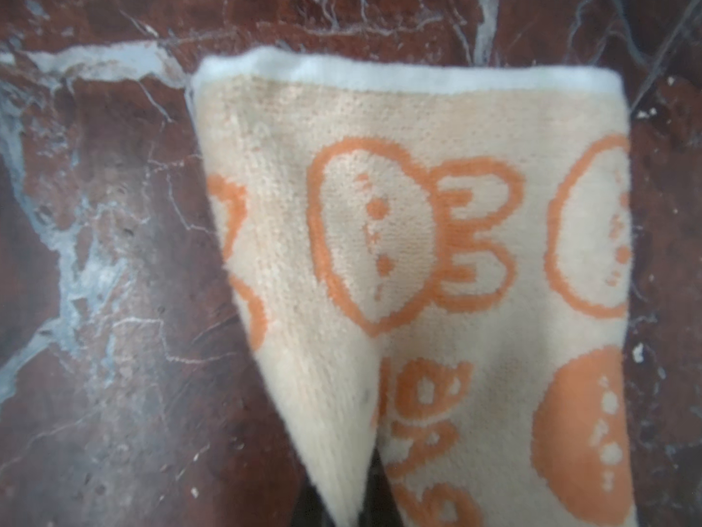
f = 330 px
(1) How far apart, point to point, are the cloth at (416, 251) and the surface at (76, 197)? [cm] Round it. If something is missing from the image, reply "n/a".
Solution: approx. 10 cm
